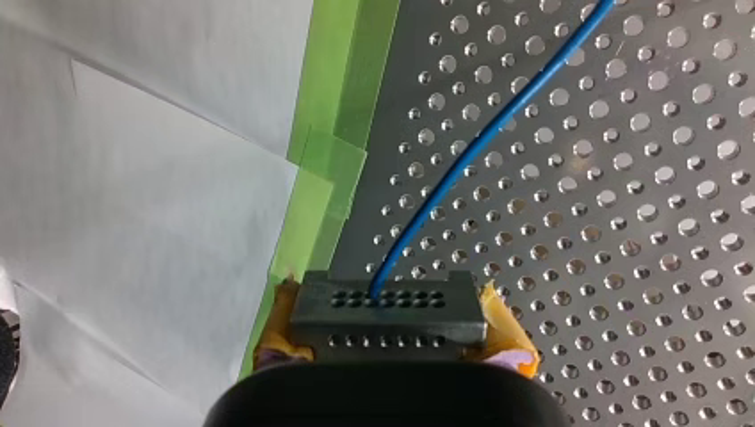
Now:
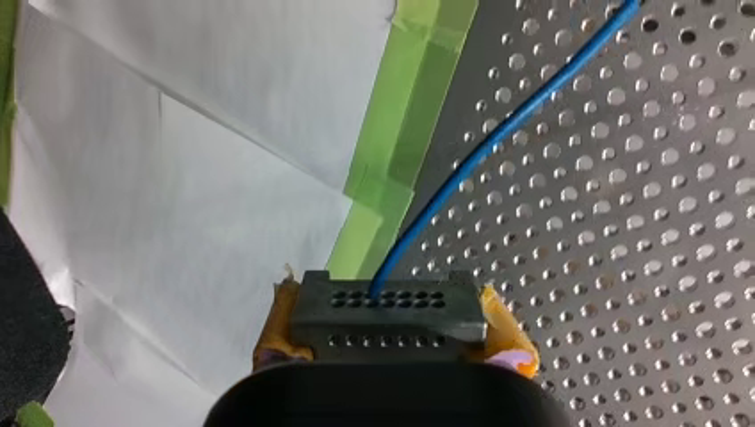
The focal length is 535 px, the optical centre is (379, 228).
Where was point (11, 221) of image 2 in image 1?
out of view
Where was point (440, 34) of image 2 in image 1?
out of view
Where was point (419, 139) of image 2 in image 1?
[367, 89]
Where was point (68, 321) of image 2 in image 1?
[12, 326]
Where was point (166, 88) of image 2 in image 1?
[77, 53]
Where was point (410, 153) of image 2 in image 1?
[358, 107]
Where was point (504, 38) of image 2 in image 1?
out of view
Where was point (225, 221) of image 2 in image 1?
[161, 203]
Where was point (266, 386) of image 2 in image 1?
on the gripper
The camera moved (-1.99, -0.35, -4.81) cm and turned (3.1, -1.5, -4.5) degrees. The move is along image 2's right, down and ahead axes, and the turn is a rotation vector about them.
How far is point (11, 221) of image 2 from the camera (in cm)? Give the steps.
Match in image 1: out of view, so can't triangulate
Estimated depth ≈ 58.2 cm
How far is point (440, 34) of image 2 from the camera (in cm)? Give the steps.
Match in image 1: out of view, so can't triangulate
Estimated depth ≈ 33.7 cm
